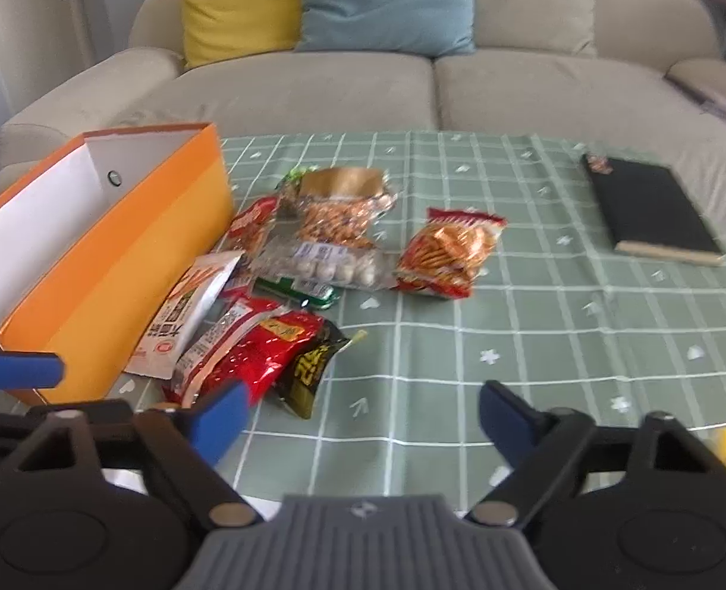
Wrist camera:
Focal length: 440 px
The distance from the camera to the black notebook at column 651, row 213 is 42.4 cm.
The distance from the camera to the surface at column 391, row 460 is 26.6 cm.
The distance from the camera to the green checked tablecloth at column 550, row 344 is 32.4 cm.
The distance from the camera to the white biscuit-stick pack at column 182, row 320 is 33.8 cm.
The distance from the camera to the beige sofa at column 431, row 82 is 82.7 cm.
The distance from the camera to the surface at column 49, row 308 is 24.7 cm.
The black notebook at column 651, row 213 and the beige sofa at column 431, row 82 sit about 56.0 cm from each other.
